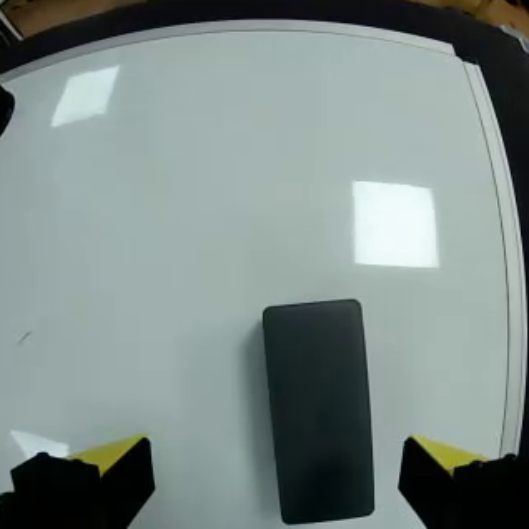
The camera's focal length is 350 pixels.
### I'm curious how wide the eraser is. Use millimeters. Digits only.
45

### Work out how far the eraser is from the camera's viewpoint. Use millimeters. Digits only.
152

